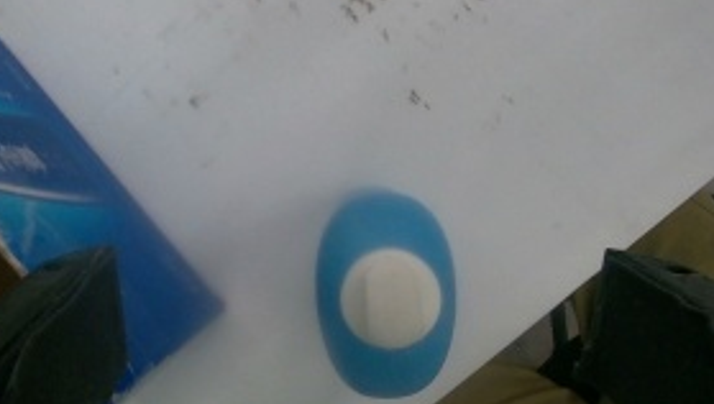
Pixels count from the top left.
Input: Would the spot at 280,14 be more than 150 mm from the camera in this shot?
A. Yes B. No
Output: A
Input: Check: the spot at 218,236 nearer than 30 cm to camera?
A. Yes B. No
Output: B
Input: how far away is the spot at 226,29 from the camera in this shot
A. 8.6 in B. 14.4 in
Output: B
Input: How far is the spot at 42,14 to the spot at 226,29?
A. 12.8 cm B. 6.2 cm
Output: A
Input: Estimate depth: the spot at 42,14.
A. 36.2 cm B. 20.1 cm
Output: A
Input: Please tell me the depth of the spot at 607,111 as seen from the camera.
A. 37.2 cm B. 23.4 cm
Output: A
